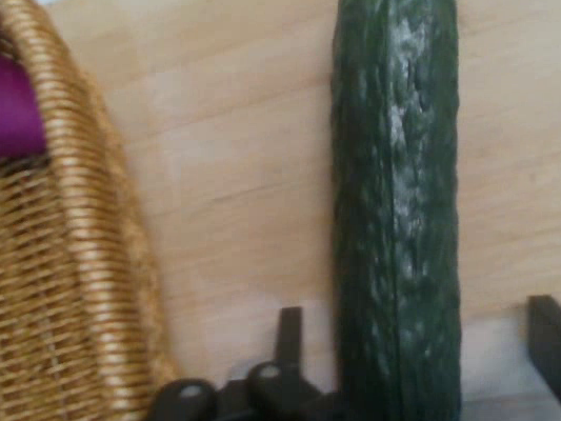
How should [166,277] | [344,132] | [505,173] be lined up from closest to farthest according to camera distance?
1. [344,132]
2. [505,173]
3. [166,277]

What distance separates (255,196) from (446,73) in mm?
86

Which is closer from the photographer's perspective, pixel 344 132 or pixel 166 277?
pixel 344 132

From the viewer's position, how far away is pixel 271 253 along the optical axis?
0.755 ft

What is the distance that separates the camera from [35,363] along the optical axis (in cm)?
24.6

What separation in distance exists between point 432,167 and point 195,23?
0.122m

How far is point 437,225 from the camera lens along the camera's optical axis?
17.4 centimetres

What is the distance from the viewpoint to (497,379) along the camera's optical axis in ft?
0.666

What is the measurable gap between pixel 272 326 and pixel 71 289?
0.262ft

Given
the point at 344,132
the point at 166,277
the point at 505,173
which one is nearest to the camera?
the point at 344,132

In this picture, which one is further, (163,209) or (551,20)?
(163,209)

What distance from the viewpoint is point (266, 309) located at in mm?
228

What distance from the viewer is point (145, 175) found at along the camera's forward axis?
9.77 inches

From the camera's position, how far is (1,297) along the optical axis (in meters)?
0.253

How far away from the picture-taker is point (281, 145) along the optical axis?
0.233 meters

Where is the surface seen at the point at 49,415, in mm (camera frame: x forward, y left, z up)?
(242, 86, -77)

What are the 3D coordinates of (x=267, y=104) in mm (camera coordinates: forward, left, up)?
(236, 5, 39)

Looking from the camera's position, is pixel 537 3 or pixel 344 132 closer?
pixel 344 132

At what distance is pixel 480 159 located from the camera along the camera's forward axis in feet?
0.694

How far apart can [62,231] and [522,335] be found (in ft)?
0.561

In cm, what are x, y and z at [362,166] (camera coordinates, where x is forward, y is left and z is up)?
(17.8, -2.3, 1.2)

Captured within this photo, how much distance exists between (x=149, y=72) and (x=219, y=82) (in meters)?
0.030

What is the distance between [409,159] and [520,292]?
6.6 cm
